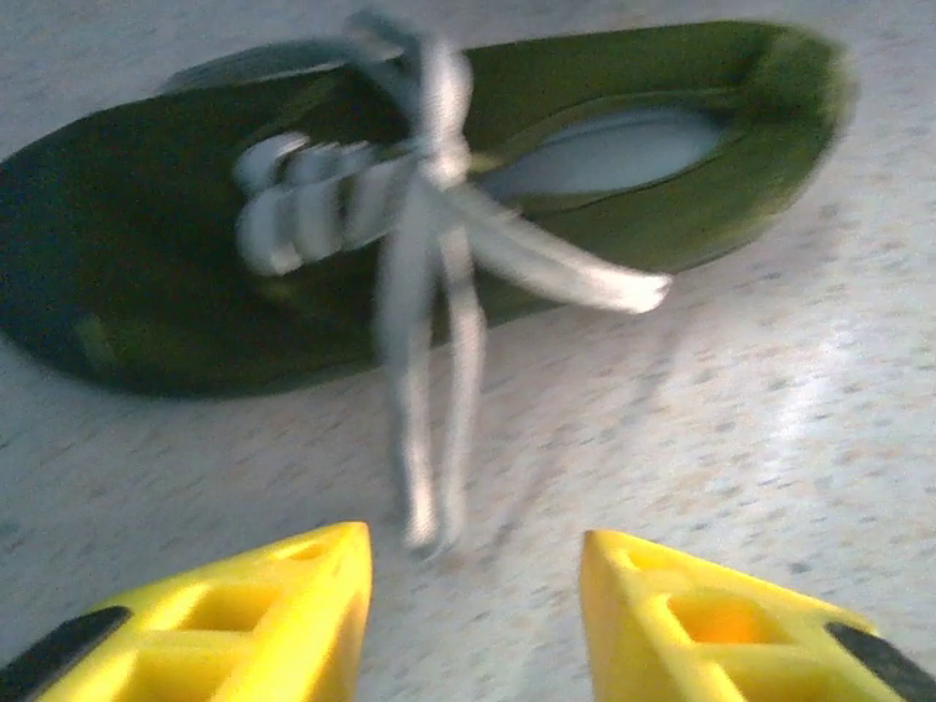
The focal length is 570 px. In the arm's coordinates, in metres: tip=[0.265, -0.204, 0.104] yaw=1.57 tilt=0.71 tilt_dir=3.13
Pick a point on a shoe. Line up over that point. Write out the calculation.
Shoe: at (215, 237)
Going straight down, the gripper lands at: (475, 523)
Offset right in the picture: about -0.073 m
Offset up in the picture: about 0.079 m
Picture right, in the arm's axes = (cos(yaw), sin(yaw)) = (cos(1.57), sin(1.57)) = (0.001, 1.000)
Picture up, in the arm's axes = (-sin(yaw), cos(yaw)) = (-1.000, 0.001)
Move = offset right * picture right + offset up * picture up = -0.073 * (0.001, 1.000) + 0.079 * (-1.000, 0.001) = (-0.079, -0.073) m
Goal = tip + move = (0.265, -0.204) + (-0.079, -0.073) = (0.186, -0.277) m
Length of the move = sqrt((-0.079)^2 + (-0.073)^2) = 0.108 m
Lined up before moving (within 0.02 m)? 0.108 >= 0.02, so no
